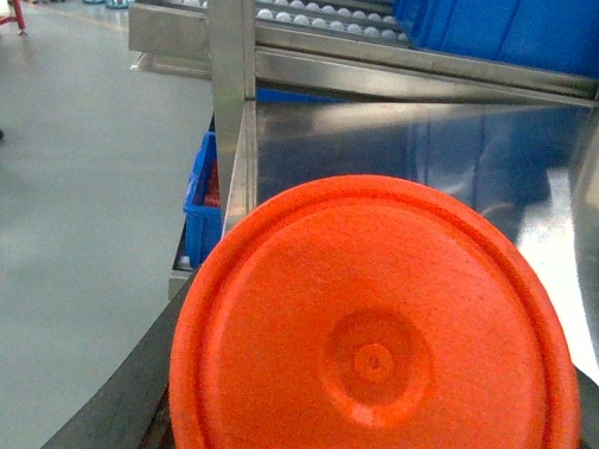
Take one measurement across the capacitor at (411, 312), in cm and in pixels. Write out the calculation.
Actual span ≈ 5.0 cm
Edge pixels: (182, 312), (554, 312)
Span in the image = 554 - 182 = 372 px
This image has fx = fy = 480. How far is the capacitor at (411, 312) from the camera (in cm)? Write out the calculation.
Distance from the camera = focal length * actual span / span in the image = 480 * 5.0 / 372 = 6.5 cm
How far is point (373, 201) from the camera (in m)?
0.065
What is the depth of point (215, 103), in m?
0.728
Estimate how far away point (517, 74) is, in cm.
77.6
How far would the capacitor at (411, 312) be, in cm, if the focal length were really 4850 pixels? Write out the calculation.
Distance from the camera = focal length * actual span / span in the image = 4850 * 5.0 / 372 = 65.2 cm
